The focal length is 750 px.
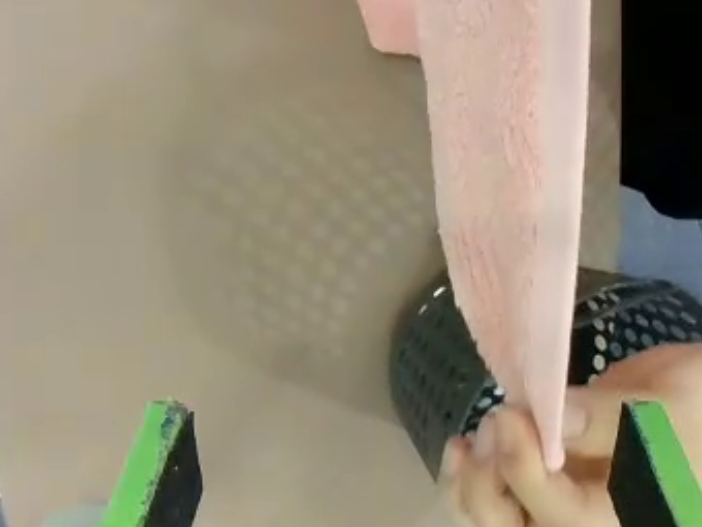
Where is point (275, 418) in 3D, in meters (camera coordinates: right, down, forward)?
(-0.066, 0.134, 0.637)

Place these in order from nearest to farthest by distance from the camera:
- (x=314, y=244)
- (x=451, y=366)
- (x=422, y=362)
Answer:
1. (x=451, y=366)
2. (x=422, y=362)
3. (x=314, y=244)

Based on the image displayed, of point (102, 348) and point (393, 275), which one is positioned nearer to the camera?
point (102, 348)

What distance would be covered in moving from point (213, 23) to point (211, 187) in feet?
0.416

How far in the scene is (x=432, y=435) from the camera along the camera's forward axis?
0.508 metres

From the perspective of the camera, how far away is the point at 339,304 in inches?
24.79

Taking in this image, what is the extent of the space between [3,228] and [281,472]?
0.318 metres

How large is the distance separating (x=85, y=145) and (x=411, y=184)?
26.8 cm

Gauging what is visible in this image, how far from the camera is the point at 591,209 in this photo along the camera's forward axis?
0.687 m

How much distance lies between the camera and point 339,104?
59.0cm

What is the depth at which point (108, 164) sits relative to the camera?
1.797 ft

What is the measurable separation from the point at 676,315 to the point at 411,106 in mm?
271

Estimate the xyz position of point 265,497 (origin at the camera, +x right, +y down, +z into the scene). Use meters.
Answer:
(-0.078, 0.211, 0.652)

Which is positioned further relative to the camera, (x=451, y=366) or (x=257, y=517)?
(x=257, y=517)

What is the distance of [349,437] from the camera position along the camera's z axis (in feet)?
2.174

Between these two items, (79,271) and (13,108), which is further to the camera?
(79,271)

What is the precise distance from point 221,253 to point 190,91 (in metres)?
0.130

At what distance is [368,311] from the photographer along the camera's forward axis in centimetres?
63.9

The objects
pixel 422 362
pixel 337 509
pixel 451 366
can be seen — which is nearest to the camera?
pixel 451 366

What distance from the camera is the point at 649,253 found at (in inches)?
73.86

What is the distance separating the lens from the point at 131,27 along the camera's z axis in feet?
1.736

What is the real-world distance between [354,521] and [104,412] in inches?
10.14

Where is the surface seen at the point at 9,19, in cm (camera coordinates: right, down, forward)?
(-25.8, -17.9, 50.0)
